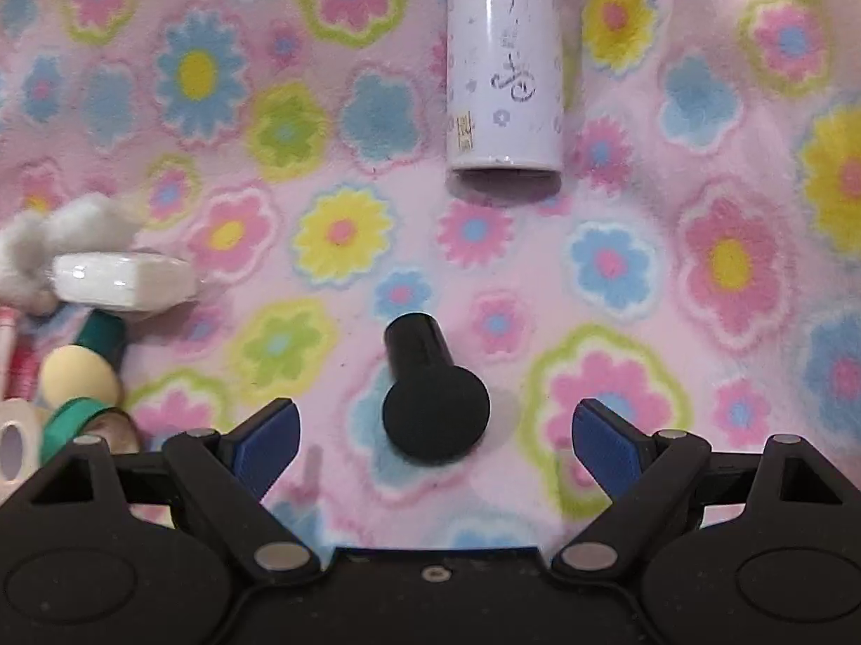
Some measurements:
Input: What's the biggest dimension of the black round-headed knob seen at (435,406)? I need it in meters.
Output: 0.053 m
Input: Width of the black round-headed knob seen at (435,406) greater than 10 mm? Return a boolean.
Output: True
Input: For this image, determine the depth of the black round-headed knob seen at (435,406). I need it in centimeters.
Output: 17.7 cm
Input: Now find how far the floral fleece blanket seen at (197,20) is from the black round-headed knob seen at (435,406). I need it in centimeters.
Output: 25.6 cm
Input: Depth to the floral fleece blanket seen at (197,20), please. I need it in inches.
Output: 10.2 in
